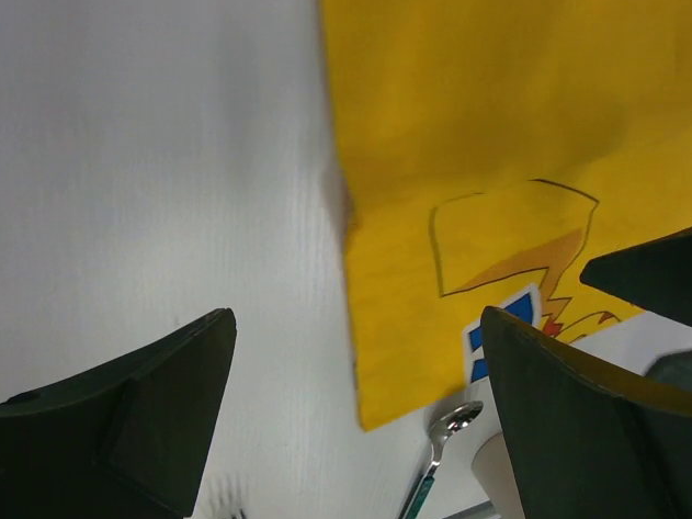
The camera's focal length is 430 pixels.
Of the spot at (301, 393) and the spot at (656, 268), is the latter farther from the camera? No
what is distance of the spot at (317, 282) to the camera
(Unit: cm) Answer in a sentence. The z-distance from the camera to the spot at (317, 282) is 26.4 cm.
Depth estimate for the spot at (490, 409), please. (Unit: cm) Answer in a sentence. Relative to the camera, the spot at (490, 409) sits at a depth of 39.8 cm.
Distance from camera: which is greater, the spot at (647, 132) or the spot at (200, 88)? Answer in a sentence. In this photo, of the spot at (647, 132) and the spot at (200, 88), the more distant one is the spot at (647, 132).
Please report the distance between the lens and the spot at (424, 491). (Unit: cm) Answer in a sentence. The camera sees the spot at (424, 491) at a depth of 39.0 cm.
